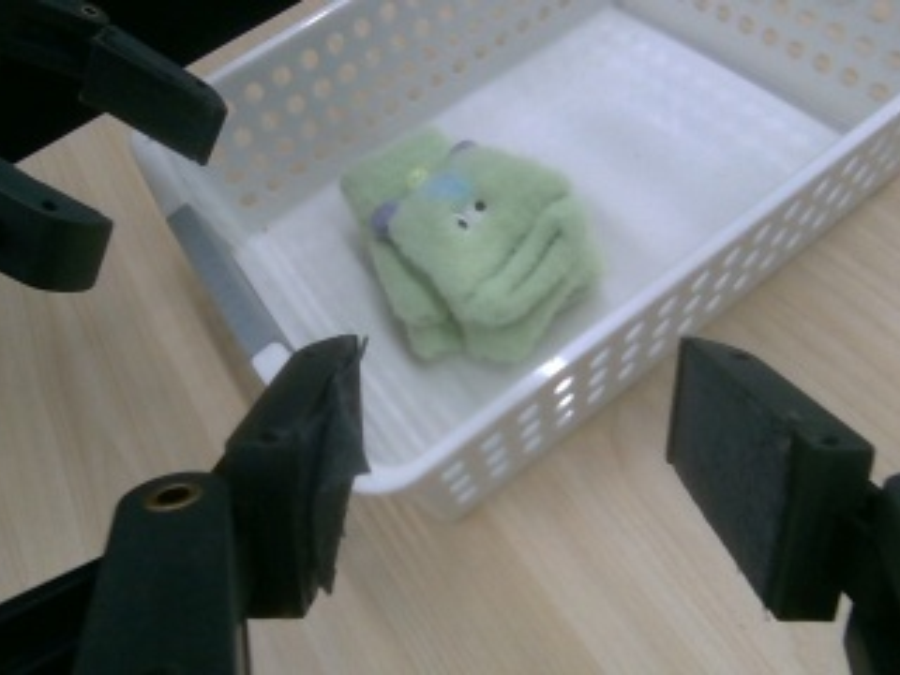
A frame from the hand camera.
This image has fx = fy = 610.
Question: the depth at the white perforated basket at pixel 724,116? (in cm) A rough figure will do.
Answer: Estimated at 31 cm.

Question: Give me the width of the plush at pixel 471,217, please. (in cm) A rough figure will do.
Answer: I'd estimate 9 cm.

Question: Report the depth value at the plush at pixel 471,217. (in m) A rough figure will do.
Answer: About 0.24 m.

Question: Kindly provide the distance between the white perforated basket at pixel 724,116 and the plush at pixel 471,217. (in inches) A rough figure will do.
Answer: My estimate is 6 in.

